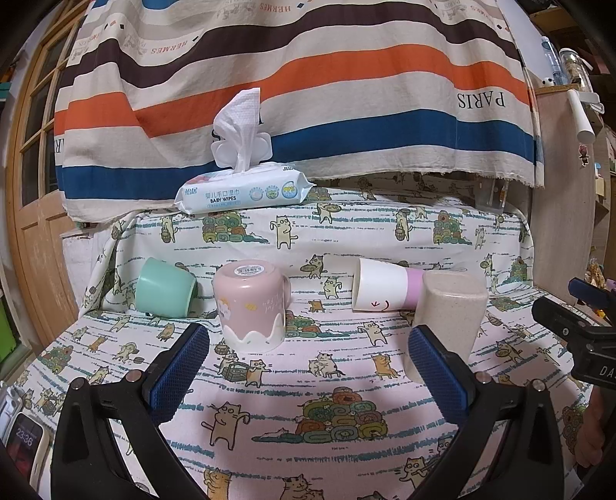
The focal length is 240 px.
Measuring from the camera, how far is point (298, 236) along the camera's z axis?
0.359 meters

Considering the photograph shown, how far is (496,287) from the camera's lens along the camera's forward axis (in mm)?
424

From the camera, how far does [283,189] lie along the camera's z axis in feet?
1.129

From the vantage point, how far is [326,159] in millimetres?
413

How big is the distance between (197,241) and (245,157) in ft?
0.522

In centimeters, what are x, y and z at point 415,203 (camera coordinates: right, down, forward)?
(21.9, -10.7, 43.1)

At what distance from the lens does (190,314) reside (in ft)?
1.137

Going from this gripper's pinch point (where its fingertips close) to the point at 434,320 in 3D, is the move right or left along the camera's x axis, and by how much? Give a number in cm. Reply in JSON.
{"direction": "right", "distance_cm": 11.1}

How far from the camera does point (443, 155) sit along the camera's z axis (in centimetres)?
32.7

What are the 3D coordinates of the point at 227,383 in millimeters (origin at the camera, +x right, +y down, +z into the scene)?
(-80, 129, 207)

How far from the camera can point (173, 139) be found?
343 millimetres

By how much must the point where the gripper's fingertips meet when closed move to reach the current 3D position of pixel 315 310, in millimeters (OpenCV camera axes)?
(13, 46, 216)

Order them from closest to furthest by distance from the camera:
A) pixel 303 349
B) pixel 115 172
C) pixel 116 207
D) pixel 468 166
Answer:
pixel 303 349 → pixel 115 172 → pixel 116 207 → pixel 468 166

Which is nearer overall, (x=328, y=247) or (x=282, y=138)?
(x=328, y=247)

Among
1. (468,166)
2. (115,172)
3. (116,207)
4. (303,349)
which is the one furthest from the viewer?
(468,166)

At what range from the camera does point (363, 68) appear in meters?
0.316

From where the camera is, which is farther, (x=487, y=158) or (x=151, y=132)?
(x=487, y=158)

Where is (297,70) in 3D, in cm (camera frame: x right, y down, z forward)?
(-1.7, -33.4, 32.7)

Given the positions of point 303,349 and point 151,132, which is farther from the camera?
point 151,132

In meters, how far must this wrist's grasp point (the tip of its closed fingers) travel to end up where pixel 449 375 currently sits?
0.084

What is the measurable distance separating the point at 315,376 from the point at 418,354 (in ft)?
0.520

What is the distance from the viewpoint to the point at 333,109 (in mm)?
359

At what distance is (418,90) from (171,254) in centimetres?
51.2

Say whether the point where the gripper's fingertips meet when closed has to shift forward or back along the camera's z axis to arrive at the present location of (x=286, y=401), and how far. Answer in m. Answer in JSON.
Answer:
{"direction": "forward", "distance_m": 0.060}

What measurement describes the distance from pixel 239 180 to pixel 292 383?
28.4cm

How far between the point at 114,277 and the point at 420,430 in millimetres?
501

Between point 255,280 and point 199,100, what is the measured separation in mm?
332
